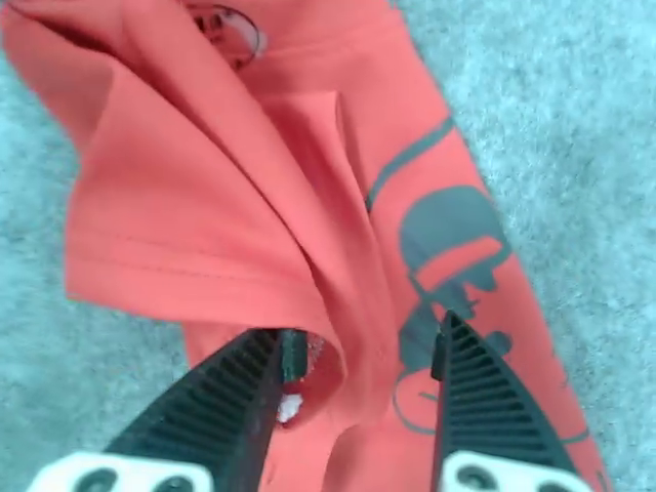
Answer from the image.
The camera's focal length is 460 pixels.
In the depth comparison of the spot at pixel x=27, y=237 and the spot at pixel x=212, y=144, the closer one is the spot at pixel x=212, y=144.
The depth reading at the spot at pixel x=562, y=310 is 0.18 meters.
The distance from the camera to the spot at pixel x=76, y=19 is 0.12 meters.
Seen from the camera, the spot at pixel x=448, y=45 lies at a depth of 0.15 meters.
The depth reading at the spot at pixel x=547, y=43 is 0.15 meters.
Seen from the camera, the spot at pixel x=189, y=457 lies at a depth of 0.08 meters.
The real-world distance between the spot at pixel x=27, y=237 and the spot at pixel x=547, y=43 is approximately 0.18 meters.
